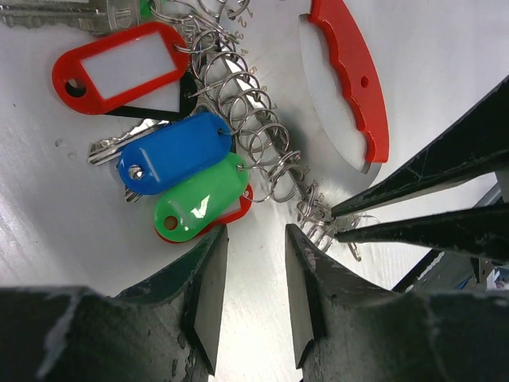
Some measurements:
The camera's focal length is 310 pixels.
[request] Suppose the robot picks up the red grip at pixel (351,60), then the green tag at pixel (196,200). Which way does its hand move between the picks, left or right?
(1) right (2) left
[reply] (2)
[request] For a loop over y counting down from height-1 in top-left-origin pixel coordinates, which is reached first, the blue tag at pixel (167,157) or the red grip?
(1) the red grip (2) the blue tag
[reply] (2)
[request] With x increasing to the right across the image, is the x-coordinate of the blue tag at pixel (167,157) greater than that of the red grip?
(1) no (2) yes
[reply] (1)
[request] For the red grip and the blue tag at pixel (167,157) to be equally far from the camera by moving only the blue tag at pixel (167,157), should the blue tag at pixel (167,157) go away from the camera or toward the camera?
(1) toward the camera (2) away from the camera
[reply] (2)
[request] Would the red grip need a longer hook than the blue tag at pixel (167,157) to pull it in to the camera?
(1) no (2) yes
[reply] (2)
